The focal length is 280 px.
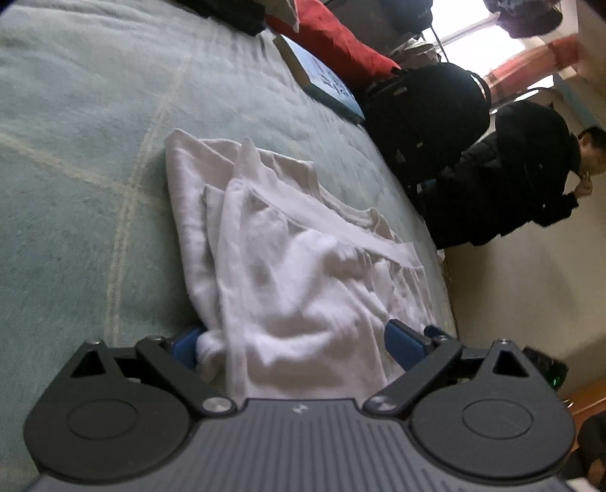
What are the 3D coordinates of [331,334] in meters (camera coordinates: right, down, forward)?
(0.022, 0.056, 0.193)

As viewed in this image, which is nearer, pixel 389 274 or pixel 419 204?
pixel 389 274

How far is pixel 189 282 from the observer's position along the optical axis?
133 mm

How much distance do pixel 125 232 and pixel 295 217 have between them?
13.3cm

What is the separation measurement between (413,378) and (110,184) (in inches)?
6.34

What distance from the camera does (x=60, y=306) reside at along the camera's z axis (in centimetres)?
8.4

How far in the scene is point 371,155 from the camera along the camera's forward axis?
0.635 meters

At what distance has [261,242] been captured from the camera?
0.180 meters

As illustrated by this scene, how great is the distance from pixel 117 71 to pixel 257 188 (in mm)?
153

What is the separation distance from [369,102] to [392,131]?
11.3 cm

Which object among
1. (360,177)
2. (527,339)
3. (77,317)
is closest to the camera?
(77,317)

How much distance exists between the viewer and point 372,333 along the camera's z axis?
0.245 m

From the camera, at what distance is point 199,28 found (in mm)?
278

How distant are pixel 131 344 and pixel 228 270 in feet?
0.200

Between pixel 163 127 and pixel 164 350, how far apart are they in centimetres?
15.9

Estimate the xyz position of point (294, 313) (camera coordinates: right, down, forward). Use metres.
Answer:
(-0.004, 0.037, 0.173)

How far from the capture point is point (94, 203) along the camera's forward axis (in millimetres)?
113

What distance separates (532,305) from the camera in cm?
126.7

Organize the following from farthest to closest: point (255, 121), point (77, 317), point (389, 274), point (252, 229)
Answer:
point (389, 274) → point (255, 121) → point (252, 229) → point (77, 317)

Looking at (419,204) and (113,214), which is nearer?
(113,214)

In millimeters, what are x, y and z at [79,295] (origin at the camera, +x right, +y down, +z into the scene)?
(-96, 18, 93)

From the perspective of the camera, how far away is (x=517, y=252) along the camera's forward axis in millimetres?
1395

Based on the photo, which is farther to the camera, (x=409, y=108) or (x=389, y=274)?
(x=409, y=108)
